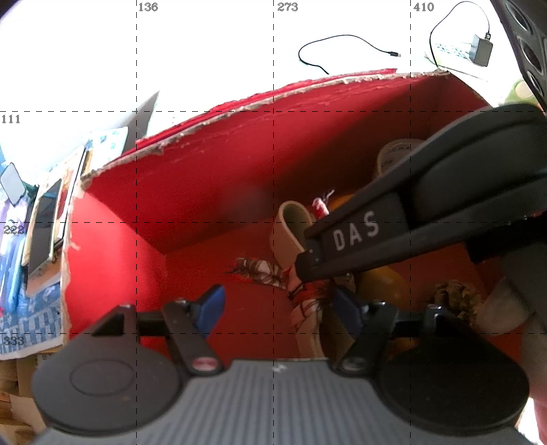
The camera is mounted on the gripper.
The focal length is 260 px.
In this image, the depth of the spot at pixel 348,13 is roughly 39.1 cm.
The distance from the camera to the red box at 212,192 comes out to 18.7 cm.
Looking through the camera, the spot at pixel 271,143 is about 16.6 cm away.
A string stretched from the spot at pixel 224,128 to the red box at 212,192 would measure 5.8 cm.
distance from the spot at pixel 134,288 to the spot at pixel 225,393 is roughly 15.1 cm
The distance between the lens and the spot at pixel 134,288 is 16.3 cm.
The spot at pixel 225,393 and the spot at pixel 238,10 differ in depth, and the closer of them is the spot at pixel 225,393.
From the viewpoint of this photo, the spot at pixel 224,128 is 14.2 cm away.
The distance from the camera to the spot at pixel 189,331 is 7.6 cm.
